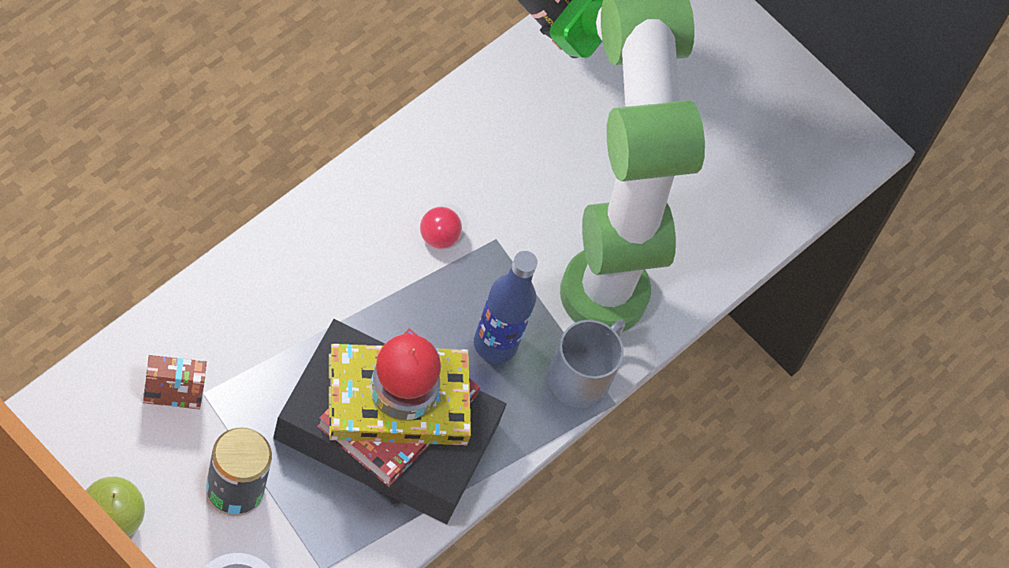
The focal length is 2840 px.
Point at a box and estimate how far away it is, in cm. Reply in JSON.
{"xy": [174, 382], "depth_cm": 358.4}
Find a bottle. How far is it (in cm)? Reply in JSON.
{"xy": [507, 311], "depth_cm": 362.6}
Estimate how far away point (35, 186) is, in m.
4.577
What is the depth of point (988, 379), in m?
4.705
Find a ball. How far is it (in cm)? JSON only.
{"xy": [441, 227], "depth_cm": 377.4}
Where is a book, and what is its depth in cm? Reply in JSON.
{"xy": [377, 425], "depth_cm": 354.5}
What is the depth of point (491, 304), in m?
3.642
